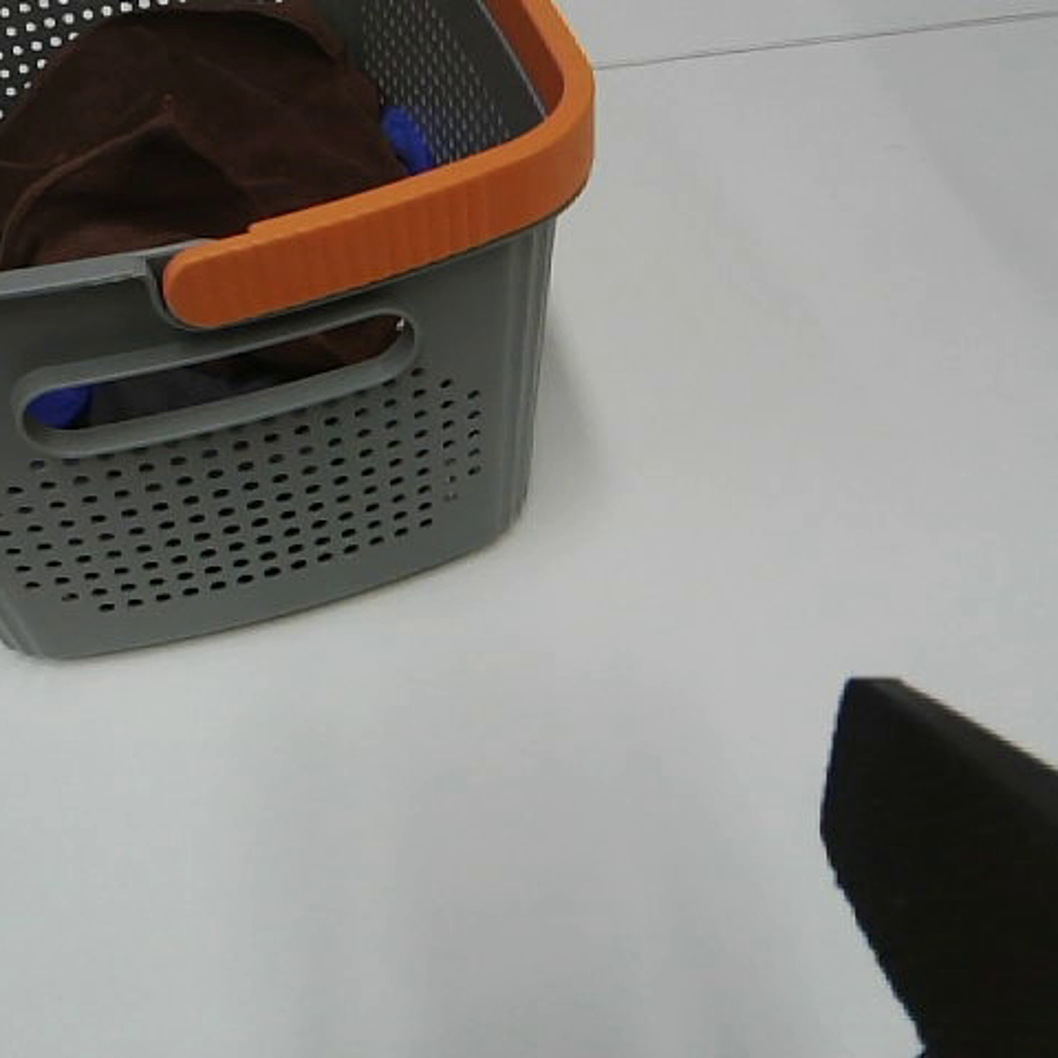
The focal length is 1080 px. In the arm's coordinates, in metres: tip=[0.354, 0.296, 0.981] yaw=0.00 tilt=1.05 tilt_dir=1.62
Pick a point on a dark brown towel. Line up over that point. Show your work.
Dark brown towel: at (168, 146)
Spot straight below the gripper: below the picture
Offset right in the picture: about -0.103 m
Offset up in the picture: about 0.350 m
Picture right, in the arm's axes = (cos(yaw), sin(yaw)) = (cos(0.00), sin(0.00)) = (1.000, 0.000)
Picture up, in the arm's axes = (-sin(yaw), cos(yaw)) = (0.000, 1.000)
Move = offset right * picture right + offset up * picture up = -0.103 * (1.000, 0.000) + 0.350 * (0.000, 1.000) = (-0.103, 0.350) m
Goal = tip + move = (0.354, 0.296) + (-0.103, 0.350) = (0.251, 0.646) m
Distance to move = sqrt((-0.103)^2 + 0.350^2) = 0.365 m
Lined up to begin with (within 0.02 m)? 0.365 >= 0.02, so no
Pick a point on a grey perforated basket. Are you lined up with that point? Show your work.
Grey perforated basket: at (243, 494)
Spot straight below the gripper: below the picture
Offset right in the picture: about -0.061 m
Offset up in the picture: about 0.179 m
Picture right, in the arm's axes = (cos(yaw), sin(yaw)) = (cos(0.00), sin(0.00)) = (1.000, 0.000)
Picture up, in the arm's axes = (-sin(yaw), cos(yaw)) = (0.000, 1.000)
Move = offset right * picture right + offset up * picture up = -0.061 * (1.000, 0.000) + 0.179 * (0.000, 1.000) = (-0.061, 0.179) m
Goal = tip + move = (0.354, 0.296) + (-0.061, 0.179) = (0.293, 0.475) m
Distance to move = sqrt((-0.061)^2 + 0.179^2) = 0.189 m
Lined up (within 0.02 m)? 0.189 >= 0.02, so no
